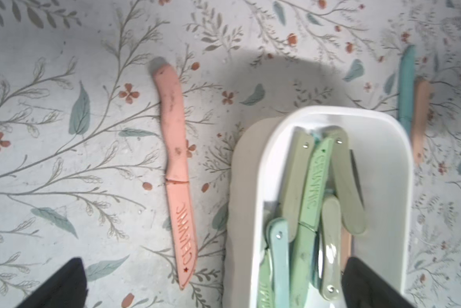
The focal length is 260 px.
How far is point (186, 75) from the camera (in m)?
0.217
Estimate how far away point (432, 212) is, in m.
0.359
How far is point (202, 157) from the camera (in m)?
0.225
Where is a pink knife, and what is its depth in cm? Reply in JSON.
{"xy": [177, 179], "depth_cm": 21.0}
